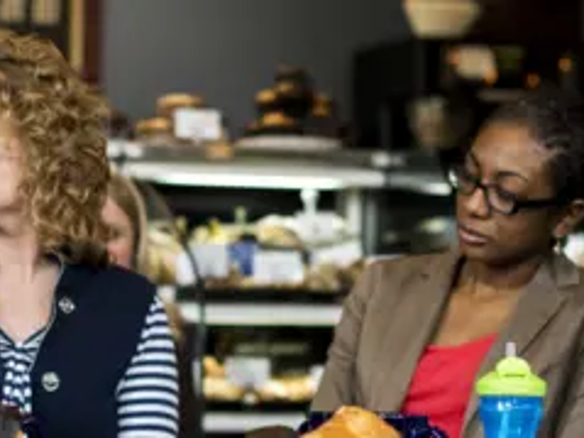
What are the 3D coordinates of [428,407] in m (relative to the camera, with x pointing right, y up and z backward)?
(0.23, -0.32, -3.78)

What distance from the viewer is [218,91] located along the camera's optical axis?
31.7 ft

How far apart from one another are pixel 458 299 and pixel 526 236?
0.18 meters

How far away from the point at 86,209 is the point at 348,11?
6714mm

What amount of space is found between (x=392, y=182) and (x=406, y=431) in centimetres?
449

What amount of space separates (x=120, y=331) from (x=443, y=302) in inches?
33.8

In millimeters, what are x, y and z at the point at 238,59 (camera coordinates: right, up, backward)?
(-236, 697, -9732)

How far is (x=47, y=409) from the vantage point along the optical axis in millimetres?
3132

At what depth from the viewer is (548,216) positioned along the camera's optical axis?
3.90 metres

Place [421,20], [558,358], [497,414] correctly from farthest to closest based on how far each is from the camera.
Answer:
[421,20]
[558,358]
[497,414]

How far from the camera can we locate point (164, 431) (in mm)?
3217

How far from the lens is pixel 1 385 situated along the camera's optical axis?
3118mm

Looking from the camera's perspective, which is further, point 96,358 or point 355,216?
point 355,216

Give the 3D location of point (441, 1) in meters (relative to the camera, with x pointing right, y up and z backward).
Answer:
(0.60, 0.88, -9.05)

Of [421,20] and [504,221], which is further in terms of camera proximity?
[421,20]

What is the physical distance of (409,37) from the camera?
9247 millimetres

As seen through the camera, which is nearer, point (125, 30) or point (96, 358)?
point (96, 358)

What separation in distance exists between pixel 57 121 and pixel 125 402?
0.42 m

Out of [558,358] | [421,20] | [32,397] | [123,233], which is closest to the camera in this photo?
[32,397]

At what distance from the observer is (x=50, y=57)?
10.8ft

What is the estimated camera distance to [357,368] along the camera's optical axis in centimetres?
390

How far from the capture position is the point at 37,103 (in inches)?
126

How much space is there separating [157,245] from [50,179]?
344 centimetres
